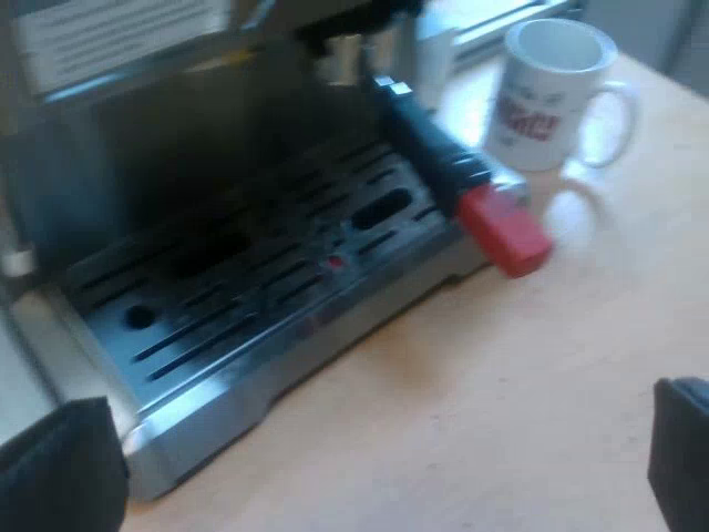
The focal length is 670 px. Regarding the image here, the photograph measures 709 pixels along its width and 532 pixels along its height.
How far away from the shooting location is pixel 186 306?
0.383m

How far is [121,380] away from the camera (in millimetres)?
349

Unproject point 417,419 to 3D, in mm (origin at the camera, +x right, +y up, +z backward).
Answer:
(33, -83, -409)

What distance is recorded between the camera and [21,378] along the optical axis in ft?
1.156

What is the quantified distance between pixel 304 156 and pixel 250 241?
89 mm

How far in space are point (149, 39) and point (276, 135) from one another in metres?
0.229

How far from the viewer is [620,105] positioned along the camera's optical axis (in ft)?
2.115

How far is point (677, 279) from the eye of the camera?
500mm

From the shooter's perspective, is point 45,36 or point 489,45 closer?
point 45,36

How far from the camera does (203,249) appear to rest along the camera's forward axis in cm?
41.4

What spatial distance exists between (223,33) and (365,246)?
0.657 feet

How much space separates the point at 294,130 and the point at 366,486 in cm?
23.9

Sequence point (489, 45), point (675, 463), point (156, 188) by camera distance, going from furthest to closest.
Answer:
point (489, 45)
point (156, 188)
point (675, 463)

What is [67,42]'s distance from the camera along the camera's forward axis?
8.09 inches

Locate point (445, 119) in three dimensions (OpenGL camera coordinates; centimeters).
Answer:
(7.6, 15.0, -61.8)

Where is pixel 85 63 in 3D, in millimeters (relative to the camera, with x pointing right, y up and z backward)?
(-87, 69, -214)

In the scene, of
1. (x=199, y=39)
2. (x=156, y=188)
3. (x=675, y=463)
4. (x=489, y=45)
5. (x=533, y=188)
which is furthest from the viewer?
(x=489, y=45)

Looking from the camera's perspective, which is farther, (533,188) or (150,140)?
(533,188)

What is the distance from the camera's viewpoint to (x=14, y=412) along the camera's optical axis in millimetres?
339

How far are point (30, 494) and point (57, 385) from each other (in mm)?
284

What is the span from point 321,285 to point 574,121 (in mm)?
269

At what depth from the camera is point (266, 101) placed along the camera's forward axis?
1.400 ft

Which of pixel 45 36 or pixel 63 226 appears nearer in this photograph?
pixel 45 36
